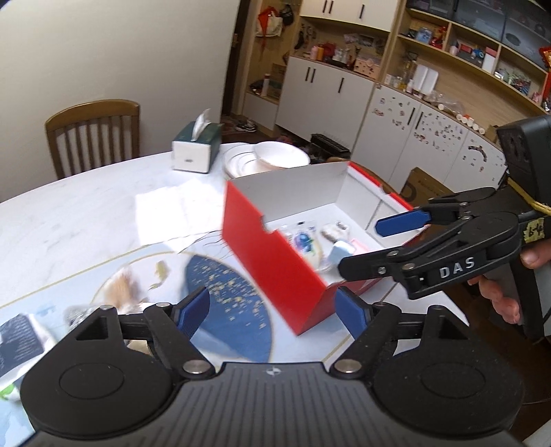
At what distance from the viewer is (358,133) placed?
1.99 meters

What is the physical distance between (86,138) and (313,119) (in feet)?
6.48

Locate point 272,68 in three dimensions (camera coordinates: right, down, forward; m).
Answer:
(-0.003, -1.834, 2.520)

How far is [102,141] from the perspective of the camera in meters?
0.95

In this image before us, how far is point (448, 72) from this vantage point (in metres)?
1.41

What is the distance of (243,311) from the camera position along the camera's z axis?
32.6 cm

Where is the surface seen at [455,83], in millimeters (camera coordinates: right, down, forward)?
(1449, -1159, 1412)

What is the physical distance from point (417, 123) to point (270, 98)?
167.8 centimetres

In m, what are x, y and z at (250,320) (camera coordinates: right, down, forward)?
(-0.029, 0.118, 0.317)

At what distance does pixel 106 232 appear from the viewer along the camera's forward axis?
0.37 metres

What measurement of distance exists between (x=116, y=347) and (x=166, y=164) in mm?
573

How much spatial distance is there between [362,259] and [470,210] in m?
0.10

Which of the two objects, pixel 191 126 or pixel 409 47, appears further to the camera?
pixel 409 47

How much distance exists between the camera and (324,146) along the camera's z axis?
217.2cm

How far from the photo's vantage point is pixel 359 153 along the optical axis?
2.05 metres

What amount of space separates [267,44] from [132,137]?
2404mm

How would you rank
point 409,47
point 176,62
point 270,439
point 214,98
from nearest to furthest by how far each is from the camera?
point 270,439, point 176,62, point 214,98, point 409,47

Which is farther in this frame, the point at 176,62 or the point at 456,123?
the point at 456,123

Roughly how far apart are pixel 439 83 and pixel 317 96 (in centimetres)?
113.5

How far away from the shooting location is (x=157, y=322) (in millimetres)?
82

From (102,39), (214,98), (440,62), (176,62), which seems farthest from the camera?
(440,62)

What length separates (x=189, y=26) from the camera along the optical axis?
87.5 cm

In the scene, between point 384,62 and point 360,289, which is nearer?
point 360,289
